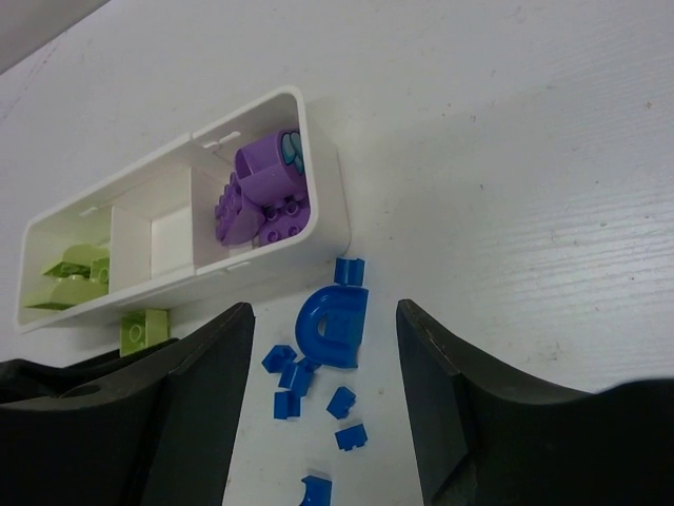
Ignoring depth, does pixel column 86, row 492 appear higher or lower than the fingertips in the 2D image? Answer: Lower
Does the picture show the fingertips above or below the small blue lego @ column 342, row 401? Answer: Above
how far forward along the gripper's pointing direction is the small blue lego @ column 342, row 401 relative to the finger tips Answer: About 10 mm
